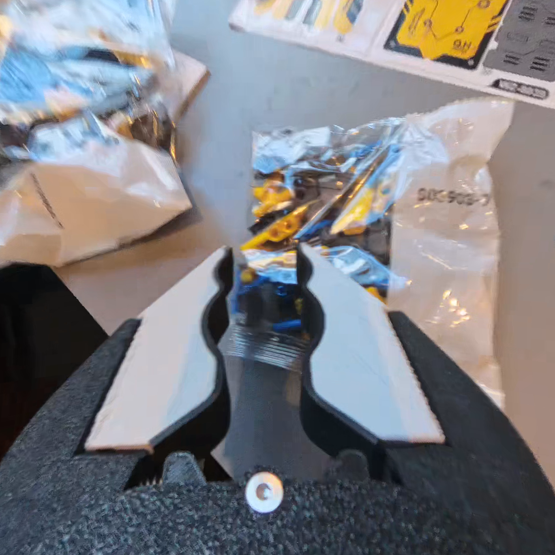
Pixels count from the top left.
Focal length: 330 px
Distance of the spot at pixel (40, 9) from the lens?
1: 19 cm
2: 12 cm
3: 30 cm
1
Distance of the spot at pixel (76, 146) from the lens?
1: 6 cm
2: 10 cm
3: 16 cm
3
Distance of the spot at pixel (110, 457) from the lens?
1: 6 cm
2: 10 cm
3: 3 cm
1
